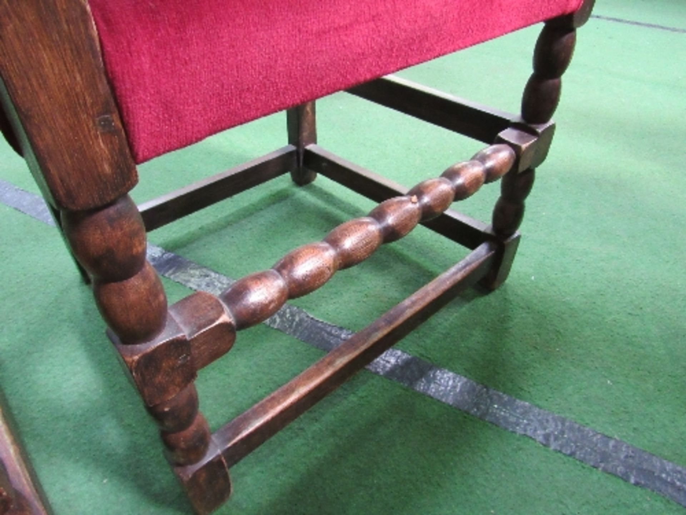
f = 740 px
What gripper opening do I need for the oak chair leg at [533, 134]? roughly 0.05 m
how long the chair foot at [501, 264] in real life roughly 0.08 m
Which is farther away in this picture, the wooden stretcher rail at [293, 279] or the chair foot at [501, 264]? the chair foot
